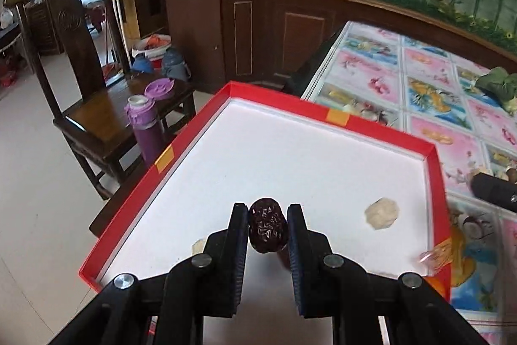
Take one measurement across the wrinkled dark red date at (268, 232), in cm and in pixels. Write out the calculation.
Physical span ≈ 2.6 cm
Edge pixels: (268, 198), (268, 252)
Span in pixels = 252 − 198 = 54 px
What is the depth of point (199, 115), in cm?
25.3
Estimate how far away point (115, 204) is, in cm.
50.8
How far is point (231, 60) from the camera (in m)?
1.492
